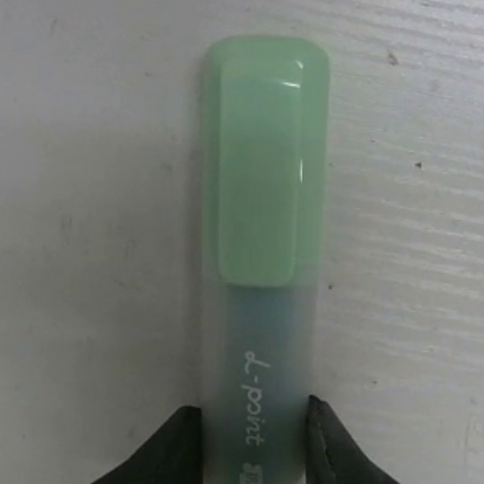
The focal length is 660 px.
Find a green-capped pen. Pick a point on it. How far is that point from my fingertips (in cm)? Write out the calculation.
Where the fingertips would meet: at (255, 417), depth ≈ 14.9 cm
Green-capped pen: at (266, 81), depth ≈ 11.9 cm
Ahead = object depth − fingertip depth = 11.9 − 14.9 = -3.0 cm
Right of the fingertips ≈ 0.3 cm
Down from the fingertips ≈ -6.5 cm
Distance = √(ahead² + right² + down²) = √((-3.0)² + 0.3² + (-6.5)²) = 7.2 cm
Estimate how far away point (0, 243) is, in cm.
14.2
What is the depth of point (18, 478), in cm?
15.9
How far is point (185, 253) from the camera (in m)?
0.14
